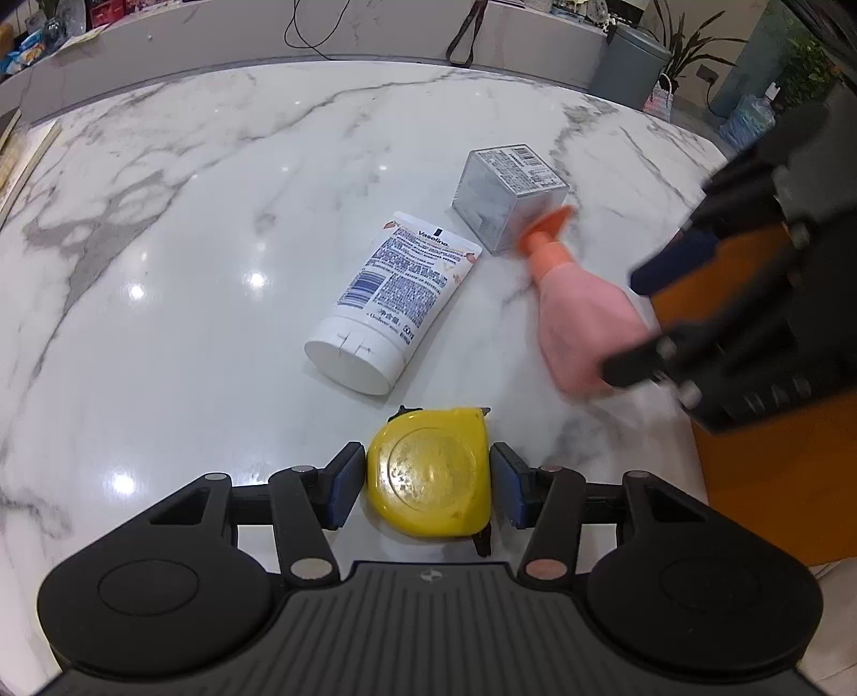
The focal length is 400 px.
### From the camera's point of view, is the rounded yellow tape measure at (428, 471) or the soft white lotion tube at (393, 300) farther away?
The soft white lotion tube, by depth.

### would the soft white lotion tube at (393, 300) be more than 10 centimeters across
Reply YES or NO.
NO

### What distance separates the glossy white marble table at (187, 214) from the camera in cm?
Close to 21.1 centimeters.

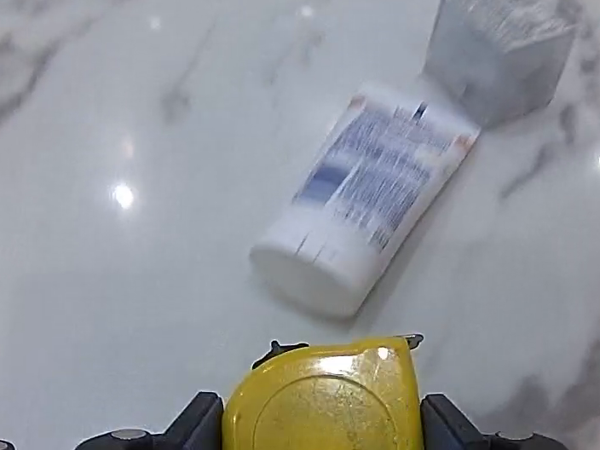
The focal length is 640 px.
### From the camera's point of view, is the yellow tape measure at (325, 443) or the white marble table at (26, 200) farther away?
The white marble table, by depth.

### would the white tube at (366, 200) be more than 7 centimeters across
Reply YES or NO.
NO

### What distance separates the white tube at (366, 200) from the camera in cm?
Close to 22.1 centimeters.

